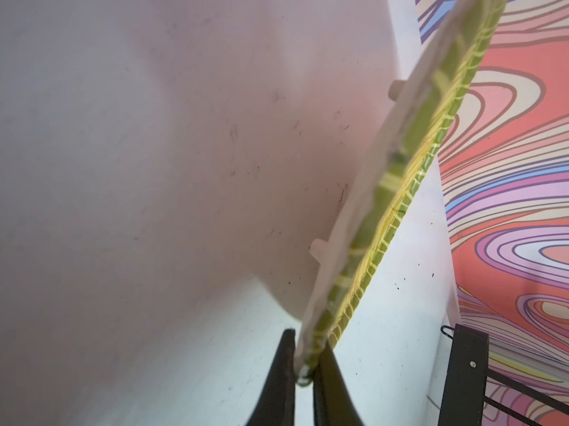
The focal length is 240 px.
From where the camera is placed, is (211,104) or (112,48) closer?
(112,48)

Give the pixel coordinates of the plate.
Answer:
(420, 158)

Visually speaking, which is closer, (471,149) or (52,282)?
(52,282)

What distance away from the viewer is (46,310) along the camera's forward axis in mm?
67

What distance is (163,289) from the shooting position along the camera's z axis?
8.6cm

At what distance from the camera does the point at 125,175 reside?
7.5cm

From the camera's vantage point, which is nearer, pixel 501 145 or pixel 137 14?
pixel 137 14

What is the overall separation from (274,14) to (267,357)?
0.154m

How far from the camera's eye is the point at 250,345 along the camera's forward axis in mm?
116

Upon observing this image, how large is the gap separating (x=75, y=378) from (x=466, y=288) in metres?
0.735

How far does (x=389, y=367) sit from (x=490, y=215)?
1.045 ft

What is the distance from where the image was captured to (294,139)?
0.123 m

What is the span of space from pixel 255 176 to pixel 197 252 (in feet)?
0.127

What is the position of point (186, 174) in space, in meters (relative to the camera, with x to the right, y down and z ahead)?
(-0.034, -0.013, 0.087)

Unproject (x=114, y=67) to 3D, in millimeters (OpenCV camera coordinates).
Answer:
(-48, -38, 70)

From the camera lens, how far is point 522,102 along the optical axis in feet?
0.848

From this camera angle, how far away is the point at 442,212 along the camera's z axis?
1.233 ft

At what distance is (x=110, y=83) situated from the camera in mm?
70
